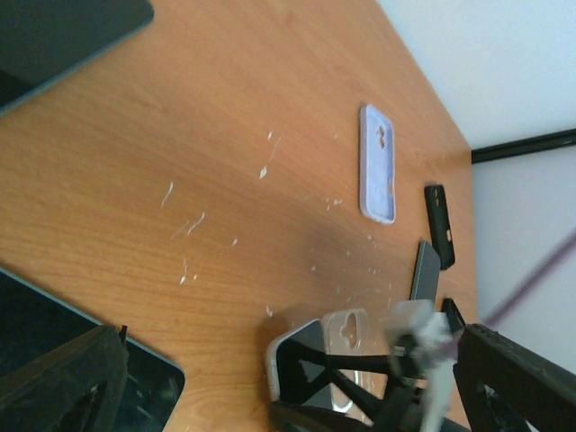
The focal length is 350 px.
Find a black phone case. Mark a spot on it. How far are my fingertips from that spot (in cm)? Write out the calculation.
Where the fingertips would meet: pixel (290, 345), depth ≈ 9.5 cm
Black phone case: pixel (435, 193), depth ≈ 62.4 cm
Forward = object depth − fingertip depth = 62.4 − 9.5 = 52.9 cm
Right of the fingertips ≈ 26.5 cm
Down from the fingertips ≈ -7.6 cm
Straight-line distance = √(forward² + right² + down²) = √(52.9² + 26.5² + (-7.6)²) = 59.7 cm
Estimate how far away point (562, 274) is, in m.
0.726
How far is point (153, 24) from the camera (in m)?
0.245
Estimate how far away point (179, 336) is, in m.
0.235
